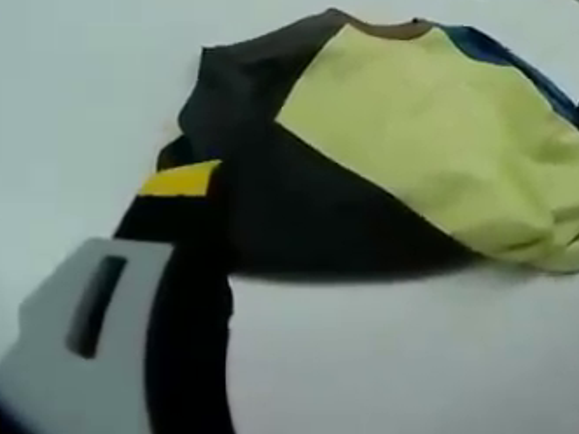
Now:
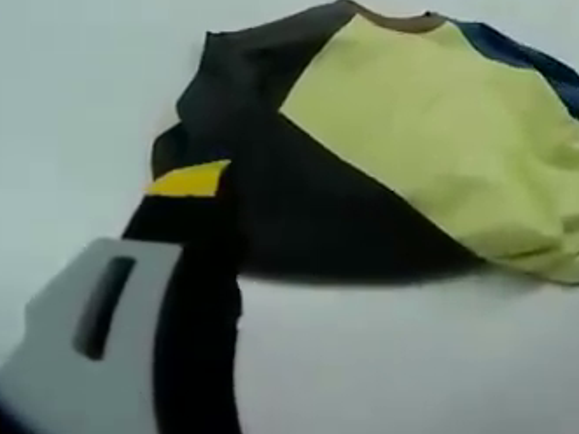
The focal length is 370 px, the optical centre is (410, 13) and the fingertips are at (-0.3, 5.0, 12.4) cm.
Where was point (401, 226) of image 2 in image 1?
[395, 224]
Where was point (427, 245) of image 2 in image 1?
[421, 241]
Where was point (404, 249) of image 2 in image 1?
[399, 245]
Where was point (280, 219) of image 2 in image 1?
[281, 222]
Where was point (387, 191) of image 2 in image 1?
[381, 192]
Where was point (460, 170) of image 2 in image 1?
[451, 169]
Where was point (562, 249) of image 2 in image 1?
[553, 240]
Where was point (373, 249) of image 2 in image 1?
[370, 246]
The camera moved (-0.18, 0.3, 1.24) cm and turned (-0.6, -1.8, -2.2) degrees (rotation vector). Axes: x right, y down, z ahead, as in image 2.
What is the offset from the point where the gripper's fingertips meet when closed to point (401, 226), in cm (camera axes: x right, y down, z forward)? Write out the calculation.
Same point in image 1: (395, 224)
Lens distortion: too large to triangulate
Depth ≈ 18.2 cm
Right of the camera ≈ -0.5 cm
Down from the camera ≈ 11.9 cm
Offset = (right, down, depth) - fingertips = (-0.5, 11.9, 18.2) - (-0.3, 5.0, 12.4) = (-0.2, 6.9, 5.8) cm
Would the fingertips close on that exact spot? no
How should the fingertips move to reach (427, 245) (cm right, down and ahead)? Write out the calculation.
Same point in image 1: (421, 241)
Lens distortion: too large to triangulate
Depth ≈ 18.0 cm
Right of the camera ≈ 1.0 cm
Down from the camera ≈ 13.2 cm
Offset = (right, down, depth) - fingertips = (1.0, 13.2, 18.0) - (-0.3, 5.0, 12.4) = (1.3, 8.2, 5.6) cm
Would the fingertips close on that exact spot? no
